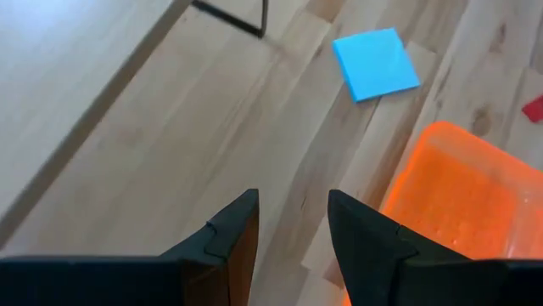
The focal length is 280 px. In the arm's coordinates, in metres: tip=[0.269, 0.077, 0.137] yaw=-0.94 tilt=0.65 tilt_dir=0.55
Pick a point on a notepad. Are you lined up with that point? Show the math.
Notepad: pixel (375, 64)
Going straight down, the gripper lands at: (274, 224)
Offset right in the image ~ 0.109 m
Offset up in the image ~ 0.170 m
Image right, in the arm's axes = (cos(yaw), sin(yaw)) = (cos(-0.94), sin(-0.94)) = (0.590, -0.808)
Image up, in the arm's axes = (-sin(yaw), cos(yaw)) = (0.808, 0.590)
Move = offset right * image right + offset up * image up = 0.109 * (0.590, -0.808) + 0.170 * (0.808, 0.590) = (0.202, 0.012) m
Target = tip + move = (0.269, 0.077) + (0.202, 0.012) = (0.471, 0.089) m
Length of the move = sqrt(0.202**2 + 0.012**2) = 0.202 m
Lined up (within 0.02 m)? 0.202 >= 0.02, so no
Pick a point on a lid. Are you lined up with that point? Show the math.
Lid: pixel (458, 195)
Going straight down, the gripper lands at: (274, 224)
Offset right in the image ~ 0.182 m
Offset up in the image ~ 0.028 m
Image right, in the arm's axes = (cos(yaw), sin(yaw)) = (cos(-0.94), sin(-0.94)) = (0.590, -0.808)
Image up, in the arm's axes = (-sin(yaw), cos(yaw)) = (0.808, 0.590)
Move = offset right * image right + offset up * image up = 0.182 * (0.590, -0.808) + 0.028 * (0.808, 0.590) = (0.130, -0.131) m
Target = tip + move = (0.269, 0.077) + (0.130, -0.131) = (0.399, -0.054) m
Length of the move = sqrt(0.130**2 + (-0.131)**2) = 0.185 m
Lined up (within 0.02 m)? 0.185 >= 0.02, so no
